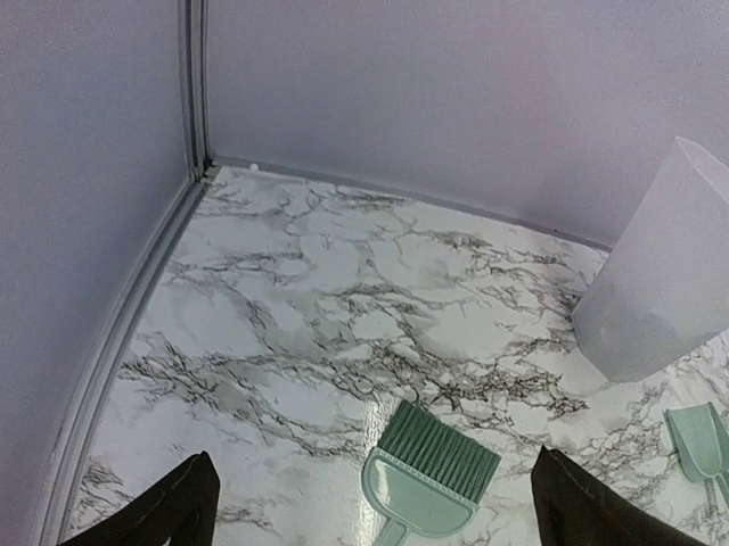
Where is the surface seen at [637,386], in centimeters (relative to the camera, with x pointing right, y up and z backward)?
(38.8, -15.4, -45.5)

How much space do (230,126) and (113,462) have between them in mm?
499

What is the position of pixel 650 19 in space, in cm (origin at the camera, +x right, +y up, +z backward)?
(38.4, 35.8, -34.6)

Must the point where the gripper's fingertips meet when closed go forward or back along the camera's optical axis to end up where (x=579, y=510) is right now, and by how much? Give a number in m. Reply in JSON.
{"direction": "back", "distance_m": 0.026}

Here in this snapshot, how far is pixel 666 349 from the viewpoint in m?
0.364

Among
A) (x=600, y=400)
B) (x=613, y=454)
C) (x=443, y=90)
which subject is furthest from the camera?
(x=443, y=90)

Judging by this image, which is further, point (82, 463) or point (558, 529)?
point (82, 463)

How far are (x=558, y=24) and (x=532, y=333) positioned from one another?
1.375 feet

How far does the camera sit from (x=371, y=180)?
1.991 feet

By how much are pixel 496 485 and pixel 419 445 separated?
3.65 inches

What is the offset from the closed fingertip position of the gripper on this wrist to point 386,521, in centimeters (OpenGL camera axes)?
(1.3, -16.7, -21.1)

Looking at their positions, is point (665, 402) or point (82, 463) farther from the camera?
point (665, 402)

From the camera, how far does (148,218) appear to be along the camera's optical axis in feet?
1.553

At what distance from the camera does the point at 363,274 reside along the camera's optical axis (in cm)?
48.1

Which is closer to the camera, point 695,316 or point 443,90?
point 695,316

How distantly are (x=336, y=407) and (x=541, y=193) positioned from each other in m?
0.485

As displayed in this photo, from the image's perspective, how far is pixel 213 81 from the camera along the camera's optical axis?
1.613 feet

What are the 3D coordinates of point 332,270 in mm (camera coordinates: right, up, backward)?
(-49, 13, -475)

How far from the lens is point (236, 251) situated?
1.518 feet

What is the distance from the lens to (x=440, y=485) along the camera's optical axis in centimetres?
33.1

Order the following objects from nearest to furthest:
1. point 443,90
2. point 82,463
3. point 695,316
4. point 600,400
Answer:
point 82,463
point 695,316
point 600,400
point 443,90

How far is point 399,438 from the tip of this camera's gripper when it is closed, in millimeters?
285

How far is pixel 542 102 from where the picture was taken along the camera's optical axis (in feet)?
1.573

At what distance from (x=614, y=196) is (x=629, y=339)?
313 mm

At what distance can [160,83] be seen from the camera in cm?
41.1

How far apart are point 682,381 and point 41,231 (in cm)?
87.2

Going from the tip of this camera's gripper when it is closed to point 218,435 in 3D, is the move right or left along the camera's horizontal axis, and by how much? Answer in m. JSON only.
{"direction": "left", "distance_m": 0.146}
